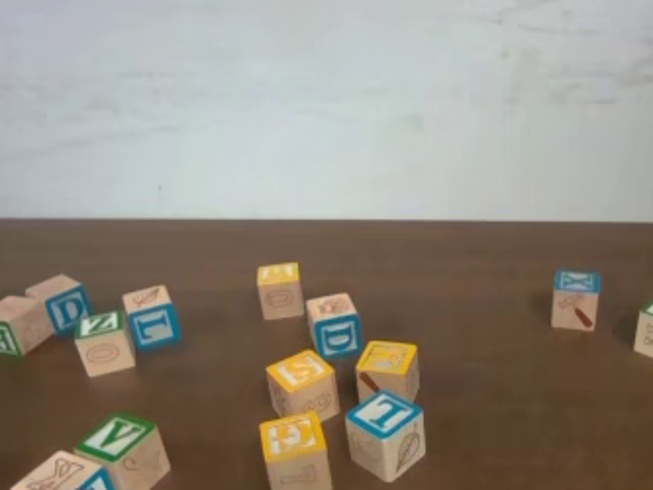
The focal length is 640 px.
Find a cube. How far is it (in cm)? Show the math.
Position in the image: (387, 420)
Opposite edges: (381, 392), (389, 480)
Size in pixels = sqrt((389 - 381)^2 + (480 - 392)^2) = 88 px
Physical size: about 4.6 cm
Distance = focal length * physical size / size in pixels = 640 * 4.6 / 88 = 33.5 cm
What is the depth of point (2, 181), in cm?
66.6
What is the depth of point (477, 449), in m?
0.35
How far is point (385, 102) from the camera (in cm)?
58.1
